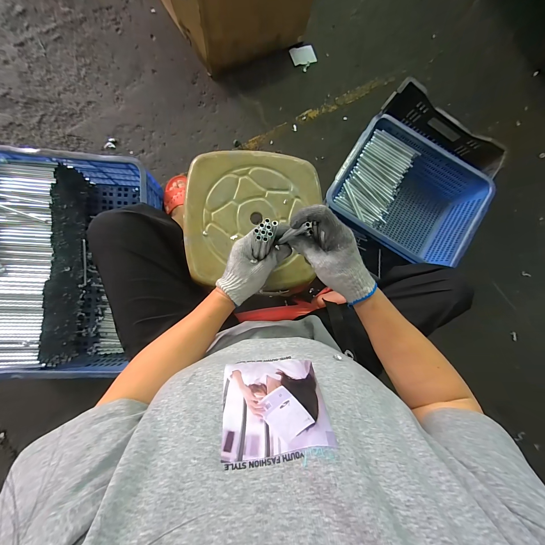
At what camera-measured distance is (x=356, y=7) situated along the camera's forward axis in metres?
1.007

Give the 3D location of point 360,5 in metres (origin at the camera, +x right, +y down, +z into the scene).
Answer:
(0.361, -1.095, 1.005)

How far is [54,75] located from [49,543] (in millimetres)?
1247

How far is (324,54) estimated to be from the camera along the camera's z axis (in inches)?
37.41

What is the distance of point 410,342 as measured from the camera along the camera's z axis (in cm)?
32.4

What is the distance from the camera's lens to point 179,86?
87.8 centimetres

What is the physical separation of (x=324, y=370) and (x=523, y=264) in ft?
5.052

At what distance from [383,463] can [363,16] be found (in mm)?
1500

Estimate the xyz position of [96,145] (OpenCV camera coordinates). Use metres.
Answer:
(-0.606, -0.438, 0.846)

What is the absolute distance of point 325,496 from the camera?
166 millimetres

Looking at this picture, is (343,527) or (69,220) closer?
(343,527)

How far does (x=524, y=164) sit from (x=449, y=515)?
5.396 ft

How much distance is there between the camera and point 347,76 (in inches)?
37.85

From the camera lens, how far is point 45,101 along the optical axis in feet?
2.720

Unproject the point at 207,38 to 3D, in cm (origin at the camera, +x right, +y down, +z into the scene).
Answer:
(-20.4, -73.8, 77.5)

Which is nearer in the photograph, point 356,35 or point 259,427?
point 259,427

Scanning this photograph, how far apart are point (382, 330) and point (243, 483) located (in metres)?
0.242

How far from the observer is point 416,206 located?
2.854 feet

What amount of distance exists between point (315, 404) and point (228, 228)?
32.6 centimetres

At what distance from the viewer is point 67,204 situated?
72.1 cm

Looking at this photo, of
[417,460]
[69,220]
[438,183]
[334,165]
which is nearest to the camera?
[417,460]

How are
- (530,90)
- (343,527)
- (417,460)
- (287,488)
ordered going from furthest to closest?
(530,90) > (417,460) > (287,488) > (343,527)

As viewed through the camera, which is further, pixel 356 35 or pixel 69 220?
pixel 356 35
